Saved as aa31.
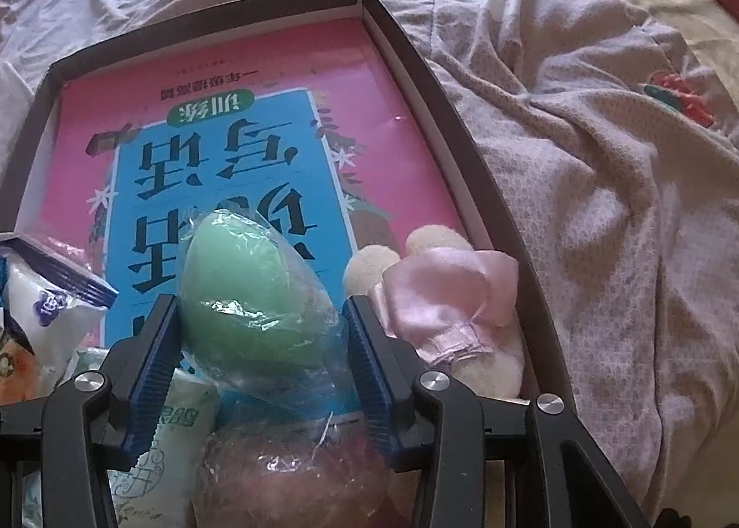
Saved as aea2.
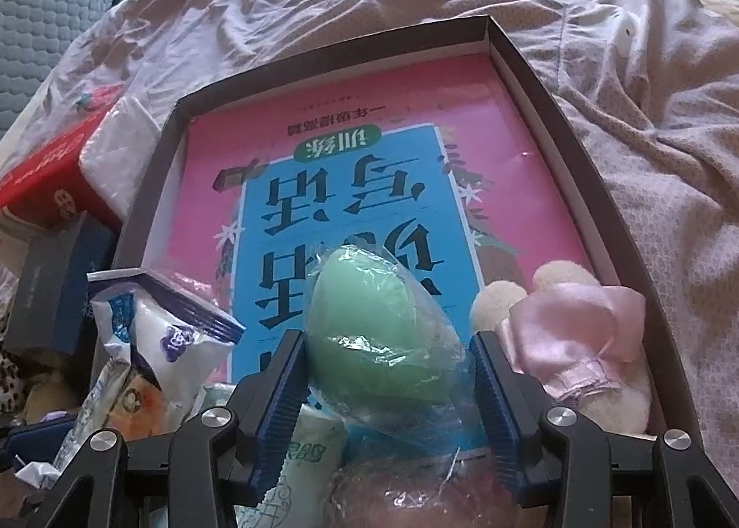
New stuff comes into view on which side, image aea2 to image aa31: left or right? right
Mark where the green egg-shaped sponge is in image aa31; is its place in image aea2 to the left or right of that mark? right
